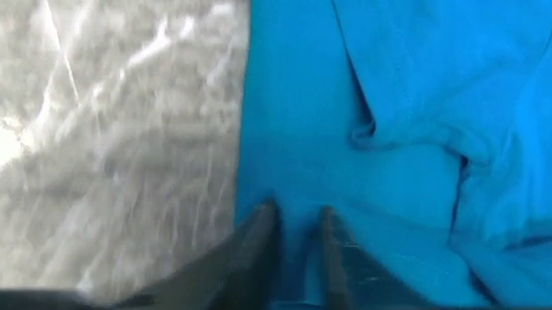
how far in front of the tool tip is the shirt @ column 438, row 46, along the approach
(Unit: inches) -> It's 2.9 inches.
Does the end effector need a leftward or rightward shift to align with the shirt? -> Going by the photo, right.
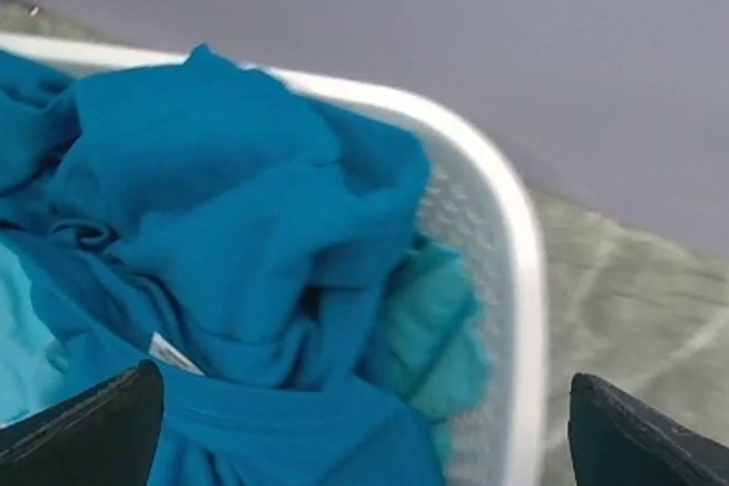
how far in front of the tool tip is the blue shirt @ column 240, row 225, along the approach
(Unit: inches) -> It's 2.9 inches.
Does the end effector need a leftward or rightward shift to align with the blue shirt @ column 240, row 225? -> Going by the photo, left.
